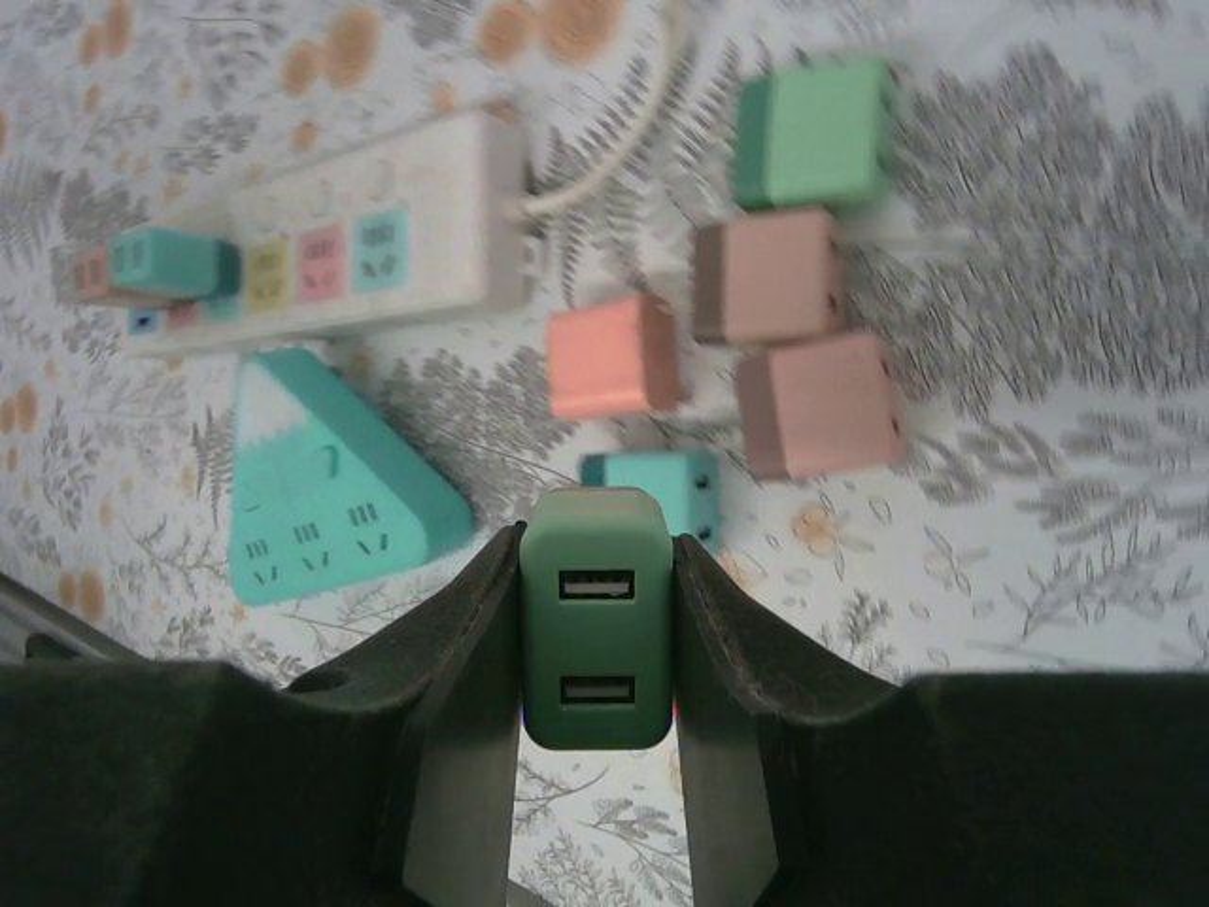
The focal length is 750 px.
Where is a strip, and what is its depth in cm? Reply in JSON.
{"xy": [322, 246], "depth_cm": 34.6}
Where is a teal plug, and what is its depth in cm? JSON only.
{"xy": [167, 265], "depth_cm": 35.1}
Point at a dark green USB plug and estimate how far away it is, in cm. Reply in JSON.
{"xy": [597, 609], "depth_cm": 12.3}
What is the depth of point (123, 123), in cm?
51.0
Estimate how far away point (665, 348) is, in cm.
26.9
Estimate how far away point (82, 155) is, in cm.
54.5
